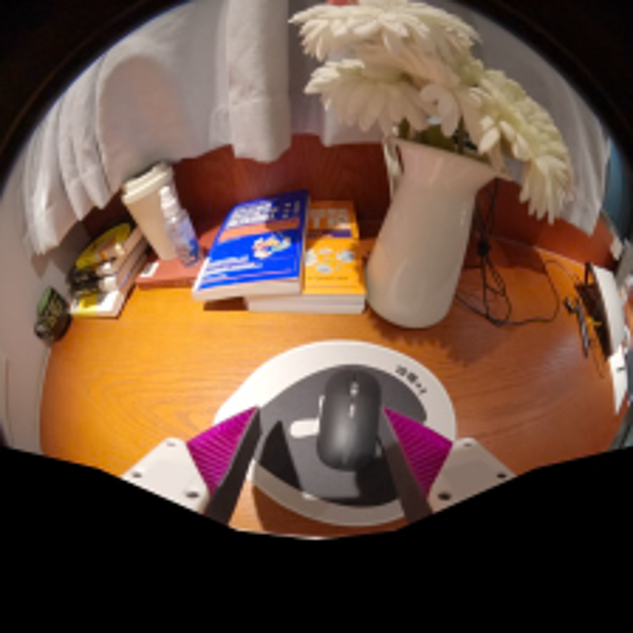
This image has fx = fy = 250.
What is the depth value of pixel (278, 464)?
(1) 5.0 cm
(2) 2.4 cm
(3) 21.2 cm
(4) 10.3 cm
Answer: 3
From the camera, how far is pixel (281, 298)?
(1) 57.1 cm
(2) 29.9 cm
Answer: 2
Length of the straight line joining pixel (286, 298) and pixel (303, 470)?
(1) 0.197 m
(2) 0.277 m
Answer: 1
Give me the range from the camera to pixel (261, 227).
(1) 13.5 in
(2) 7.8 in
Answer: 1
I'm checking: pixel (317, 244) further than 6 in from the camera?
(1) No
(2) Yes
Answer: 2
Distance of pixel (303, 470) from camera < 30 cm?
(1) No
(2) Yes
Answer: 2
